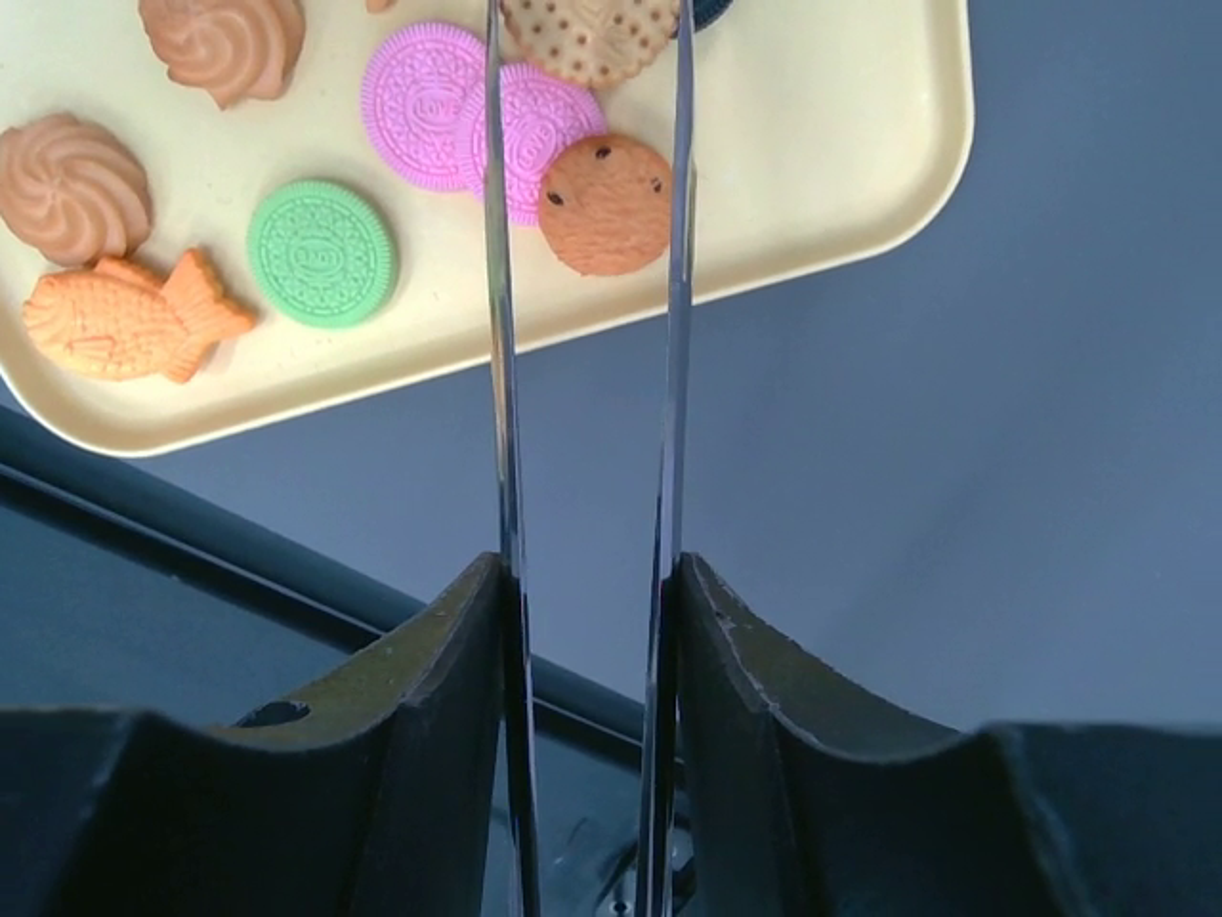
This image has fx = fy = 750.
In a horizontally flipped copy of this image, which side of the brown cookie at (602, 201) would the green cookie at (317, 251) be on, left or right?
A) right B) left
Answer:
A
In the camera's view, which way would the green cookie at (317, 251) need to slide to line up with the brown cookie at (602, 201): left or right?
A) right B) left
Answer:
A
